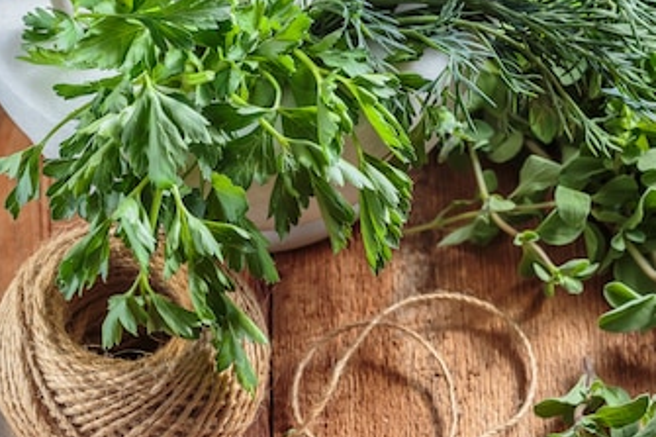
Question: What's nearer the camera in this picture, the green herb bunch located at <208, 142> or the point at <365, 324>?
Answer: green herb bunch located at <208, 142>

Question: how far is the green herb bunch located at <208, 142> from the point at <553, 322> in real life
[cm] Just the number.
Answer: 16

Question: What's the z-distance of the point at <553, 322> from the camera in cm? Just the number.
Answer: 70

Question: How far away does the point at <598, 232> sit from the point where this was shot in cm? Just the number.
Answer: 71

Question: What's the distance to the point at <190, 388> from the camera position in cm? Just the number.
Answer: 63

